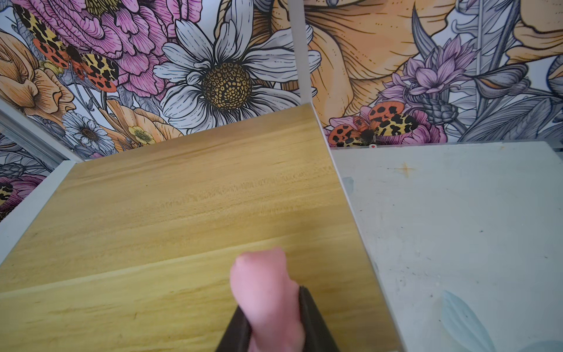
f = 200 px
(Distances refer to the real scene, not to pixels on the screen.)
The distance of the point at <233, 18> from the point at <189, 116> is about 21 cm.
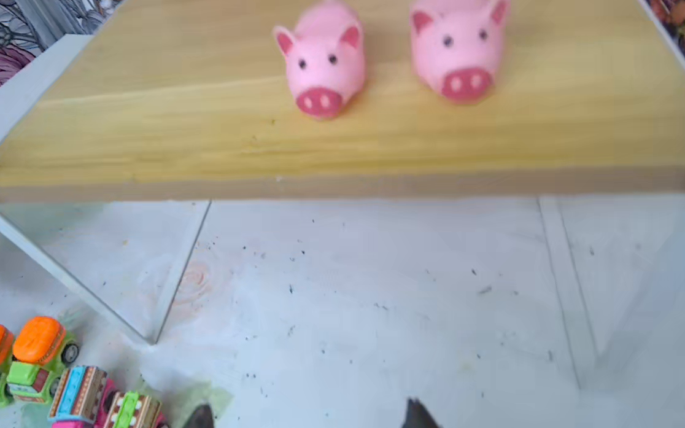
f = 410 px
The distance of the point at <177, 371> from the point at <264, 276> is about 9 cm.
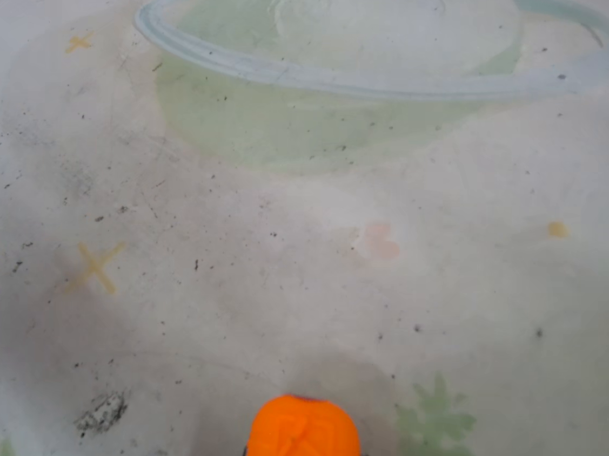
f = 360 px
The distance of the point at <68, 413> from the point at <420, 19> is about 24 cm.
